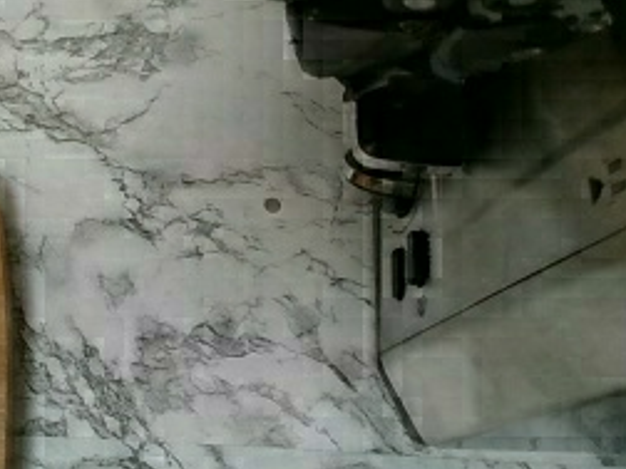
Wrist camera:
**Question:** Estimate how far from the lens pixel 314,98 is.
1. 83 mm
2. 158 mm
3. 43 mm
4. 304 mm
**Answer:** 4

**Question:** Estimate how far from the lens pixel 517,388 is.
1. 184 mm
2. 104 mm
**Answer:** 1

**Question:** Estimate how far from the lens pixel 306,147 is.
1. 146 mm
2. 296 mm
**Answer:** 2

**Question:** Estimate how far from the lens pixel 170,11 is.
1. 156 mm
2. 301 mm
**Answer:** 2

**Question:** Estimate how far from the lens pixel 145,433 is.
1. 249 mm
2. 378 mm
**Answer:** 1

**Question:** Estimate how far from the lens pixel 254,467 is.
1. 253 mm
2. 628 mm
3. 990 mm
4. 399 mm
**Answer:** 1

